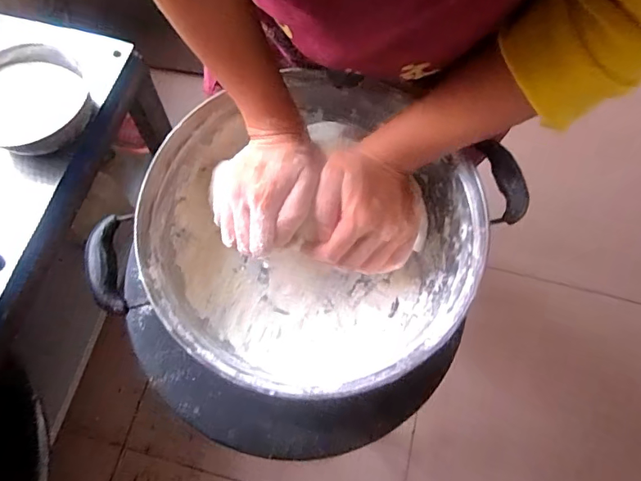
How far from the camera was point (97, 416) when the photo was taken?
3.346 ft

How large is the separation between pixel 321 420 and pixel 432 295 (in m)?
0.140

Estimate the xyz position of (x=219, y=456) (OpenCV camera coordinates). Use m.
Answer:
(-0.212, 0.455, 1.040)

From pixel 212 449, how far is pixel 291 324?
74.0 centimetres

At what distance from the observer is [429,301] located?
42.0cm

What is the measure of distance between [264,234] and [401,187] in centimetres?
12.1

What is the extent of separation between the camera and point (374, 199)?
0.380 m

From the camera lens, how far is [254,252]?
37.6 cm

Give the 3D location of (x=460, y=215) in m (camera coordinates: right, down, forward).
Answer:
(0.118, -0.022, 0.409)

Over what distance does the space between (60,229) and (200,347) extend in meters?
0.460

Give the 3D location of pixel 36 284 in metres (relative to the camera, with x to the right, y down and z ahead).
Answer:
(-0.398, 0.061, 0.677)

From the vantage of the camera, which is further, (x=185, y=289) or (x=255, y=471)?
(x=255, y=471)

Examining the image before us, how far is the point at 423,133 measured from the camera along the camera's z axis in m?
0.365

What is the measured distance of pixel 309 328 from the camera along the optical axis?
0.432 m

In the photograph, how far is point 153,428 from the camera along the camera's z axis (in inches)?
40.83

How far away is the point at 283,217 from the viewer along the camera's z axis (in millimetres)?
368

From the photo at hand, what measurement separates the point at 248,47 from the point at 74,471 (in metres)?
0.984

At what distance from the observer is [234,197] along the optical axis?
38.2 centimetres

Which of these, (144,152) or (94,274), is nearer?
(94,274)

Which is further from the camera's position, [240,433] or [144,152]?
[144,152]

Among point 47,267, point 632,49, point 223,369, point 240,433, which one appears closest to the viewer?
point 632,49

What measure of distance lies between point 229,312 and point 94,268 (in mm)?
118

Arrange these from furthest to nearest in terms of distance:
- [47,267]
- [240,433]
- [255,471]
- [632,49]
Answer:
[255,471] > [47,267] > [240,433] > [632,49]
